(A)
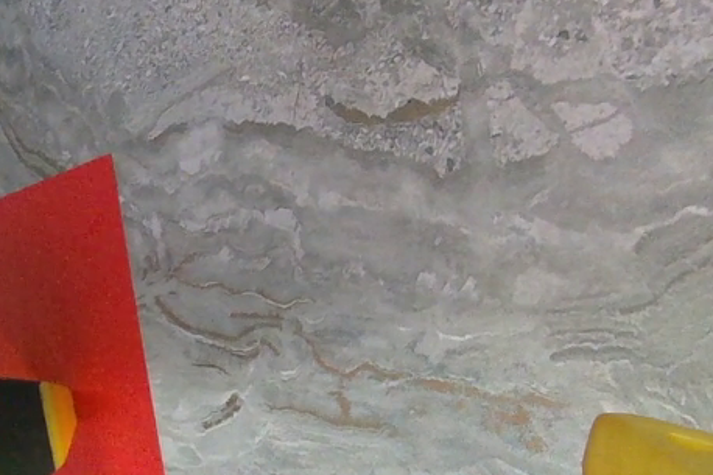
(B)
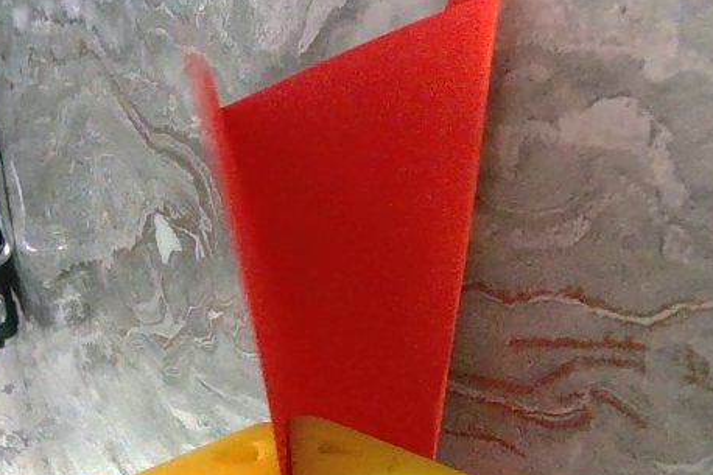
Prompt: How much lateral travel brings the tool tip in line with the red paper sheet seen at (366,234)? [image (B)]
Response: right 1.5 cm

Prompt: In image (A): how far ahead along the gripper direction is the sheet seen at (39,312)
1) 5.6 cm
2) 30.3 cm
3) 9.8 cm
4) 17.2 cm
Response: 4

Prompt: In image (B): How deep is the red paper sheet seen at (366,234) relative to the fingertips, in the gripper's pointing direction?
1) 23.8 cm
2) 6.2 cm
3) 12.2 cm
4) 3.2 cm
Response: 4

